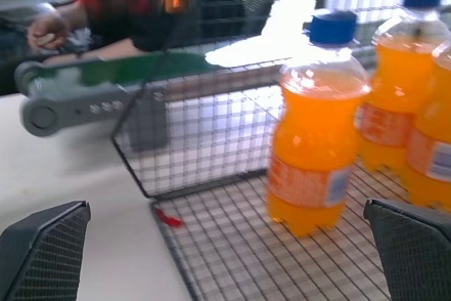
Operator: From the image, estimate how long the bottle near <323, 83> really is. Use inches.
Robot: 6.3 in
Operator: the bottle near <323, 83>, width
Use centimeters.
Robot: 4.9 cm
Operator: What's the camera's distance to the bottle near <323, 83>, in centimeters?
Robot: 26.0 cm
